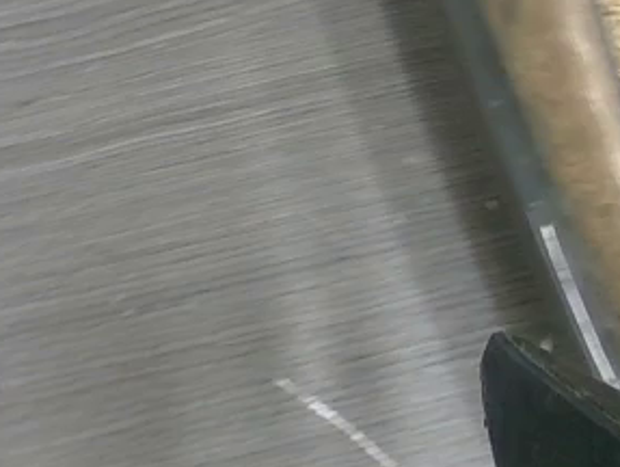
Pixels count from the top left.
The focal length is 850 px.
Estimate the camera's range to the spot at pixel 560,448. Depth: 11.4 centimetres.
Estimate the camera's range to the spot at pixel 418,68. Depth: 32.0 centimetres.
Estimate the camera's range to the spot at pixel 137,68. Depth: 31.5 centimetres.
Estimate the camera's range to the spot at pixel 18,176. Depth: 30.7 centimetres.
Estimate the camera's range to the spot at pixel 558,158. Depth: 24.6 centimetres.
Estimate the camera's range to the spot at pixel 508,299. Depth: 31.2 centimetres.
